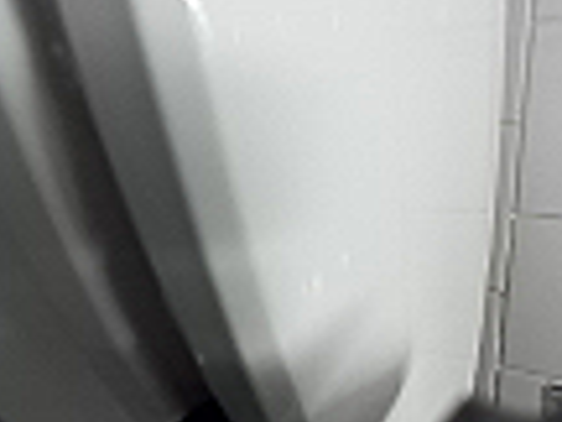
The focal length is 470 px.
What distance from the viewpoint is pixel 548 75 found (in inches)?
14.58

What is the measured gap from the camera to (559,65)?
1.198ft

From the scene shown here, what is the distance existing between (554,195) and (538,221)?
0.086 ft

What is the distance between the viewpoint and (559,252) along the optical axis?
0.397 m

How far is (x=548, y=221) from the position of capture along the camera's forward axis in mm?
396

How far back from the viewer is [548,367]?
425 millimetres

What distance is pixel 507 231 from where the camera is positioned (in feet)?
1.368

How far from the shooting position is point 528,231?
40.7cm

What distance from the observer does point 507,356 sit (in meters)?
0.443

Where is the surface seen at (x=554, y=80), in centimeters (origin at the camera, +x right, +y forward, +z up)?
(22.3, 37.0, 10.6)

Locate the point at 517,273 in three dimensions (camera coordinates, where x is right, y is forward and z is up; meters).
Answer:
(0.220, 0.419, -0.058)

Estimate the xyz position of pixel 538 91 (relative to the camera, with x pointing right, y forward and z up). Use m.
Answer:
(0.214, 0.377, 0.100)

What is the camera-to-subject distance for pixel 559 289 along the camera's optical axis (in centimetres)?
40.4
